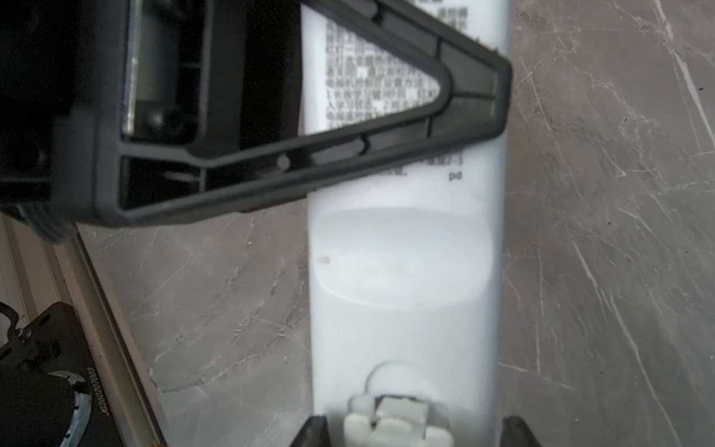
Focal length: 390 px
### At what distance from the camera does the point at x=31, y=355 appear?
36 cm

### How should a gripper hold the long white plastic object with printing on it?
Grip it gently but firmly by its long sides, without squeezing too hard.

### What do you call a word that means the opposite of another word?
It is called an antonym.

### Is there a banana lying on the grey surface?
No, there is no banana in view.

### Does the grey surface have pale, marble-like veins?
Yes, it does.

